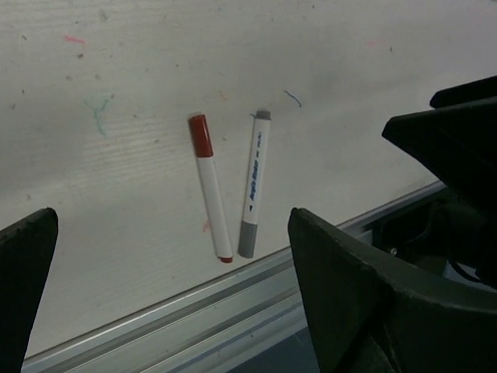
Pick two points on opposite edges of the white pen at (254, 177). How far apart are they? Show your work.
Physical span ≈ 12.3 cm
Opposite edges: (245, 256), (263, 110)
Span in the image = sqrt((263 - 245)^2 + (256 - 110)^2) = 147 px
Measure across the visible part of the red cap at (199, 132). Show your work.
Physical span ≈ 3.2 cm
Opposite edges: (196, 116), (205, 157)
Span in the image = sqrt((205 - 196)^2 + (157 - 116)^2) = 42 px
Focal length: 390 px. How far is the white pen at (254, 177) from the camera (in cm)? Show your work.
Depth = focal length * physical span / span in the image = 390 * 12.3 / 147 = 32.6 cm
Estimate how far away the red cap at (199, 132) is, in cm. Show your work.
Depth = focal length * physical span / span in the image = 390 * 3.2 / 42 = 29.7 cm
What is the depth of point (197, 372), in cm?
32.5
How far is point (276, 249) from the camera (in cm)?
35.2
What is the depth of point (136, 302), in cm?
28.9
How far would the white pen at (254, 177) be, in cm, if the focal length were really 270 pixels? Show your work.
Depth = focal length * physical span / span in the image = 270 * 12.3 / 147 = 22.6 cm
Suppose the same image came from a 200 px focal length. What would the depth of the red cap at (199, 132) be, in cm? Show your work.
Depth = focal length * physical span / span in the image = 200 * 3.2 / 42 = 15.2 cm
